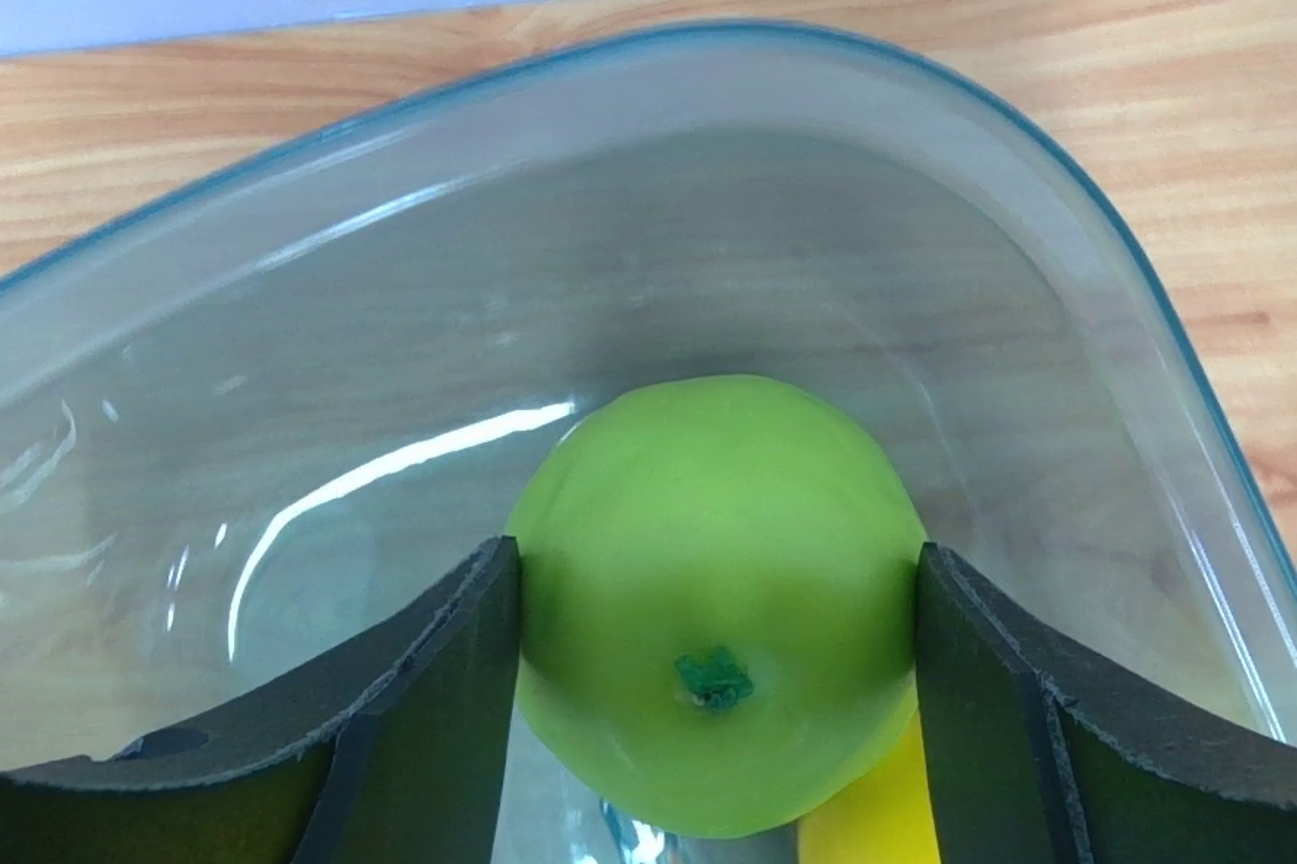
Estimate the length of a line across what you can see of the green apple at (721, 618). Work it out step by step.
Physical size ≈ 7.1 cm
Endpoints: (709, 377), (732, 838)
Apparent size = √((732 − 709)² + (838 − 377)²) = 462 px
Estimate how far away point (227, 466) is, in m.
0.231
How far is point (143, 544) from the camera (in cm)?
23.1
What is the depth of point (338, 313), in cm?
23.1
